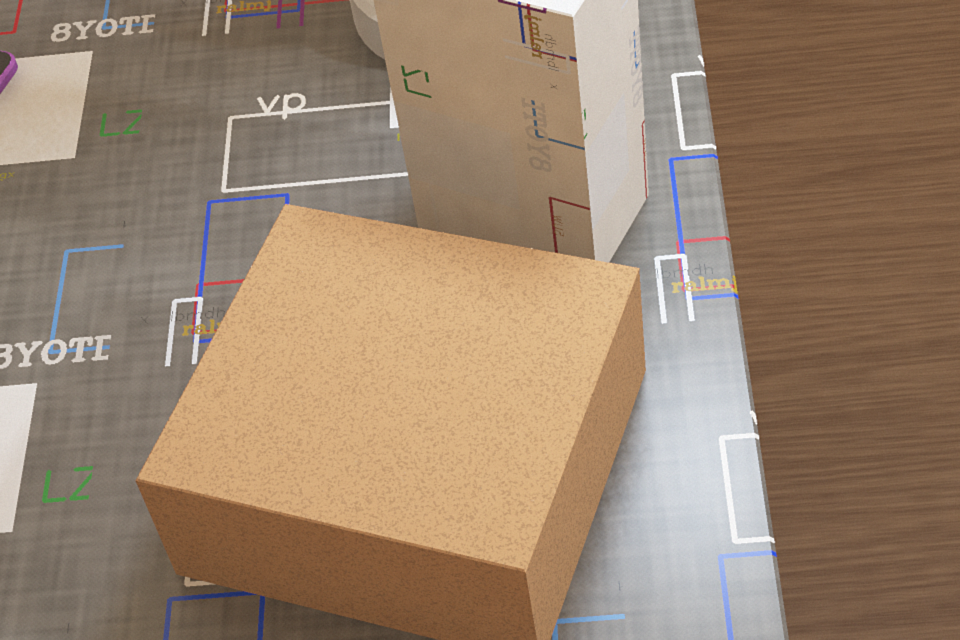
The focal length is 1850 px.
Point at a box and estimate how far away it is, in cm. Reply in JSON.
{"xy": [402, 427], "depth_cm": 76.1}
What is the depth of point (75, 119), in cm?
101.4
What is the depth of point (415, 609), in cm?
76.5
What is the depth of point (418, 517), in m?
0.732
